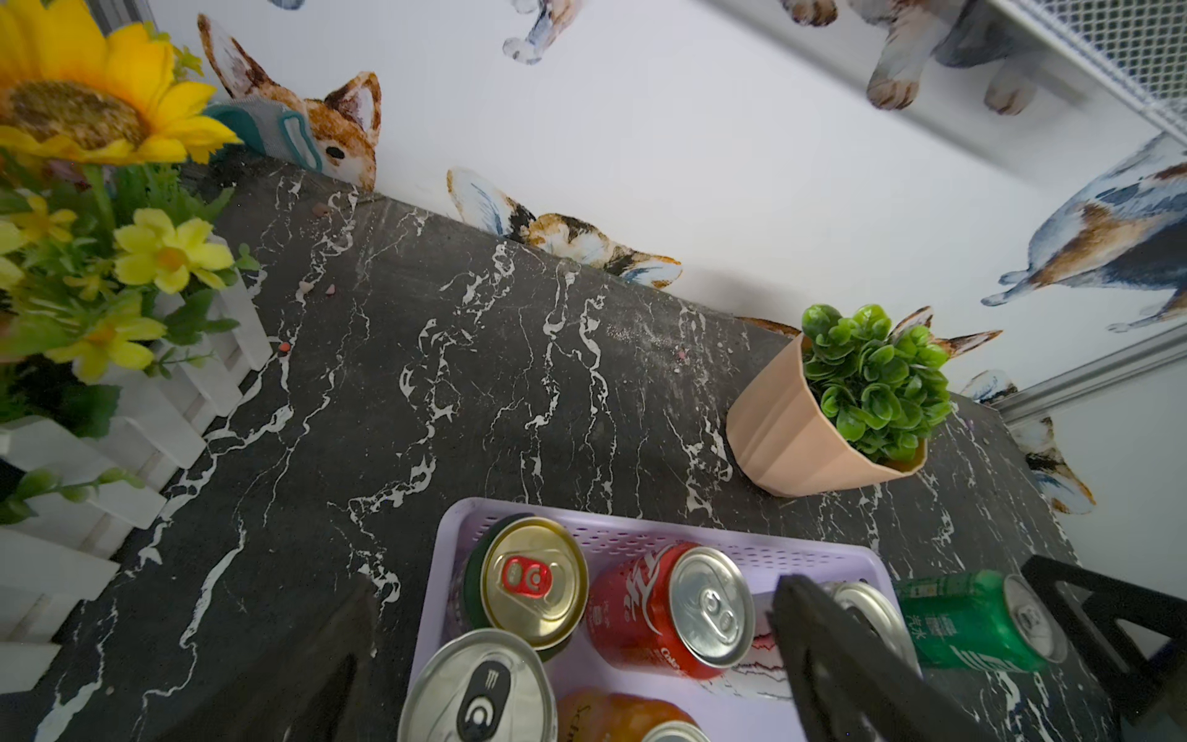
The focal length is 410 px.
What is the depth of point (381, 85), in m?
0.380
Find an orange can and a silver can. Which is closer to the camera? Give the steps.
Orange can: pixel (595, 715), depth ≈ 22.1 cm
Silver can: pixel (480, 694), depth ≈ 15.5 cm
Compare the depths: 15.5 < 22.1
Closer to the camera: silver can
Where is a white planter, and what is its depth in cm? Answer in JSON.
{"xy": [179, 415], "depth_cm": 24.4}
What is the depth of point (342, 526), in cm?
28.3
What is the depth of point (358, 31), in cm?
34.7
